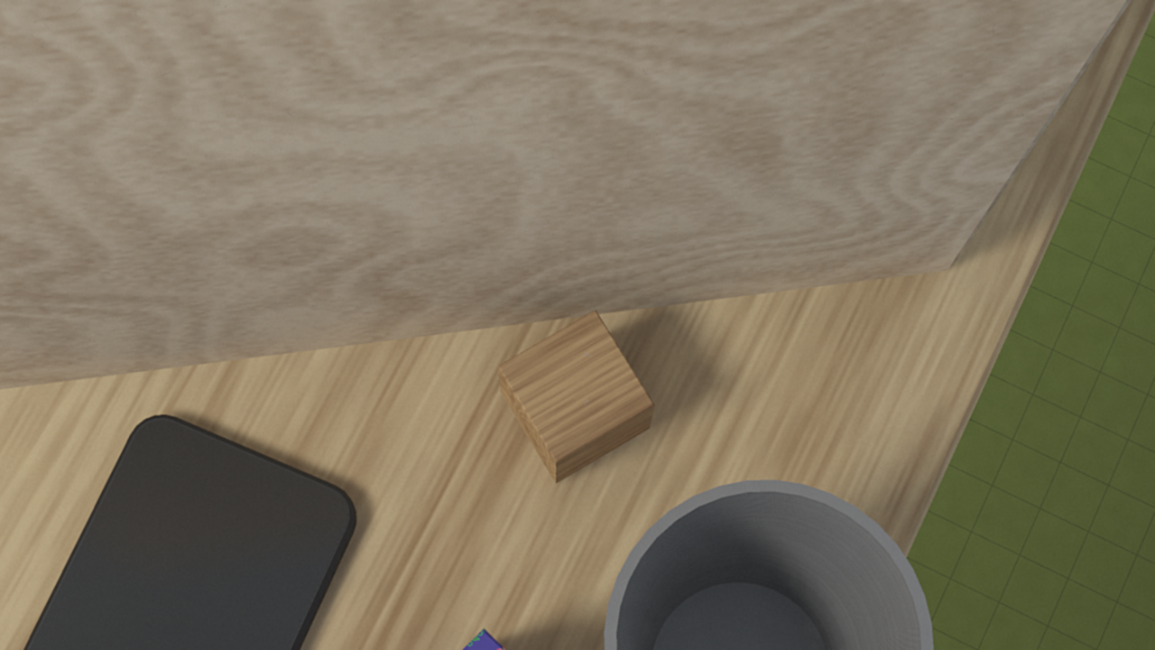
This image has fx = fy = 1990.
[request] Give me the range from the camera to the block at <576, 396>.
[reply] 0.557 meters.
[request] Estimate how far from the lens point <448, 100> is.
[reply] 0.417 meters.
[request] Kindly provide the distance between point <737, 180> and the block at <576, 396>.
[reply] 0.094 meters.
[request] 1 meter: is point <737, 180> farther than that from the camera? Return a boolean.
[reply] False
[request] Could you check which is nearer to the camera, point <255, 4> or point <43, 153>?
[reply] Point <255, 4>.
[request] What distance is there between point <244, 393> and point <133, 376>?
[reply] 0.033 meters.
